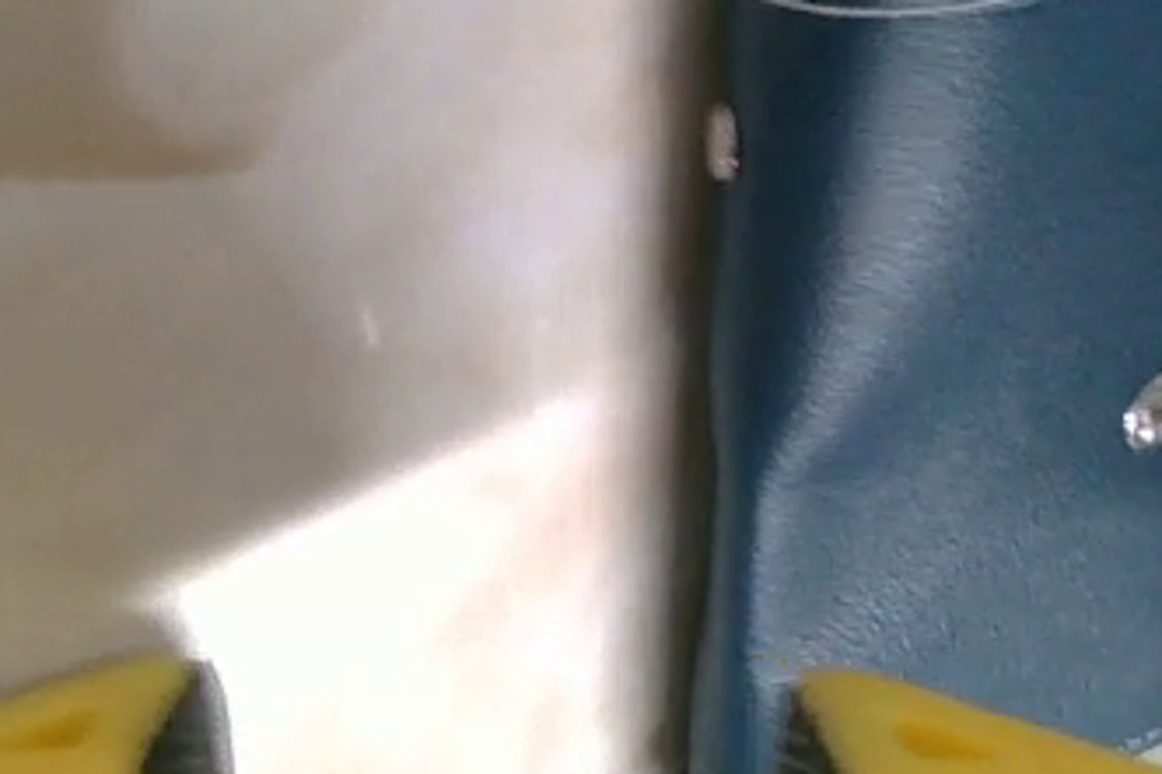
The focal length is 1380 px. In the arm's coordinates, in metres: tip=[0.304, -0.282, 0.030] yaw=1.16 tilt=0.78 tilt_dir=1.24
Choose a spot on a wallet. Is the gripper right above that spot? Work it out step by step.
Wallet: pixel (999, 323)
Going straight down, the gripper lands at: (353, 626)
Offset right in the image ≈ 0.053 m
Offset up in the image ≈ 0.014 m
Image right, in the arm's axes = (cos(yaw), sin(yaw)) = (cos(1.16), sin(1.16)) = (0.399, 0.917)
Image up, in the arm's axes = (-sin(yaw), cos(yaw)) = (-0.917, 0.399)
Move = offset right * image right + offset up * image up = 0.053 * (0.399, 0.917) + 0.014 * (-0.917, 0.399) = (0.008, 0.054) m
Goal = tip + move = (0.304, -0.282) + (0.008, 0.054) = (0.312, -0.228) m
Length of the move = sqrt(0.008^2 + 0.054^2) = 0.055 m
Lined up (within 0.02 m)? 0.055 >= 0.02, so no
